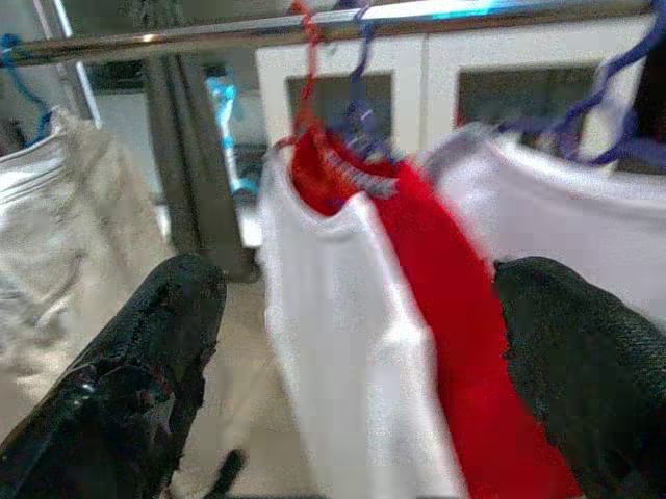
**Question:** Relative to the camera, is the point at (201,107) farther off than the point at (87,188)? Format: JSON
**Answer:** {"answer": true}

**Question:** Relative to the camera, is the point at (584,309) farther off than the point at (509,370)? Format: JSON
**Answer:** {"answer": false}

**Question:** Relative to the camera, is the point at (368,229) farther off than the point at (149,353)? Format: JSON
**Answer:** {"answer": true}

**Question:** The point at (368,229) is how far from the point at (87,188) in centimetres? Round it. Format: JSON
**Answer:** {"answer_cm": 32}

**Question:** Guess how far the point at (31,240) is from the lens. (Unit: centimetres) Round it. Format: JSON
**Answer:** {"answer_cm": 35}

